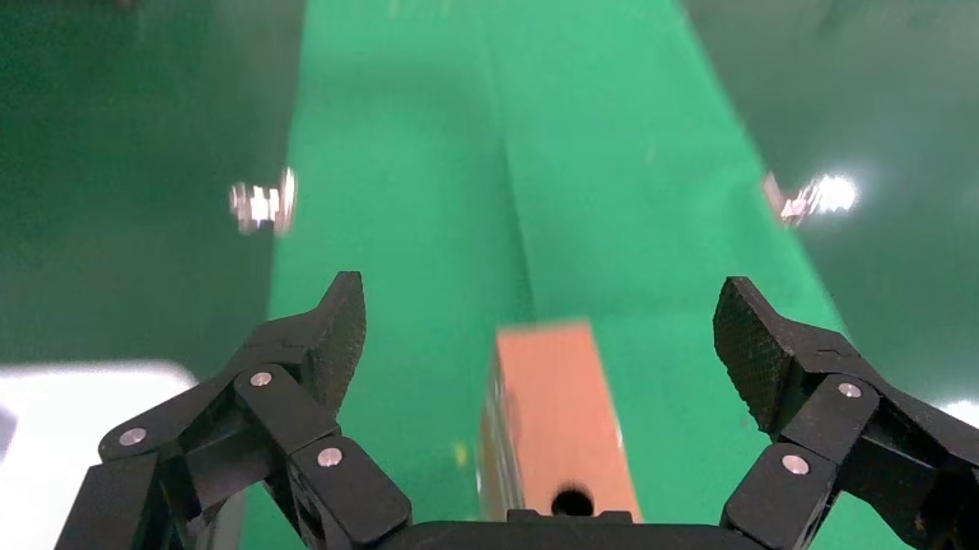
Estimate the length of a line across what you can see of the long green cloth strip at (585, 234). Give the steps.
Actual span ≈ 56.0 cm
Endpoints: (292, 232), (791, 236)
Span in the image = √((791 − 292)² + (236 − 232)²) = 499 px
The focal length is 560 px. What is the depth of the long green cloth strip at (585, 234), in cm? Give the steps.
Distance = focal length × actual span ÷ span in the image = 560 × 56.0 ÷ 499 = 62.8 cm
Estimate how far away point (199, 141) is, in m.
0.689
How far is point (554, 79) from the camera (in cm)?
75.7
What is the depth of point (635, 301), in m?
0.575
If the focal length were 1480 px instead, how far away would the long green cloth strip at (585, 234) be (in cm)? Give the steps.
Distance = focal length × actual span ÷ span in the image = 1480 × 56.0 ÷ 499 = 166.1 cm
